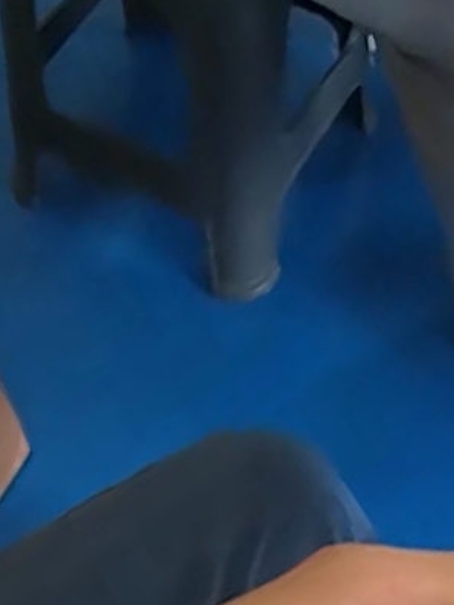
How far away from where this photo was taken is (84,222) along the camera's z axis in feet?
4.64

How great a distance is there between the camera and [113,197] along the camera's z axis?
54.80 inches

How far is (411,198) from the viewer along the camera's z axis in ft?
5.00

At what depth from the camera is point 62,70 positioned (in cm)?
135.3

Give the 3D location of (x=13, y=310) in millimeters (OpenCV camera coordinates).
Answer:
(-313, 13, 1481)

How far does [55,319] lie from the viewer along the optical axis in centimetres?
148.5

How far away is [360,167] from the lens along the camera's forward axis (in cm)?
153.8

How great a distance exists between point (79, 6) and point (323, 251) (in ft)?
1.71

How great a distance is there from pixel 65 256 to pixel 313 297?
1.280 feet

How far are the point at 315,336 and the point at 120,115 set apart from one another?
0.47m

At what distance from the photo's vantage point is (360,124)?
1.50 meters

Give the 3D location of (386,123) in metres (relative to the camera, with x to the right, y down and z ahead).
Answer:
(0.238, -0.266, 1.481)

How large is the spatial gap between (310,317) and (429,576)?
1.38 metres

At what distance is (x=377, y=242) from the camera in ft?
5.15

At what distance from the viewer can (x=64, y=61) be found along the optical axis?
1363 millimetres

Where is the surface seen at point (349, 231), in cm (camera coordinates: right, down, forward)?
(19.6, -11.3, 158.2)

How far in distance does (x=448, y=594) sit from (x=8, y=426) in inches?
33.07
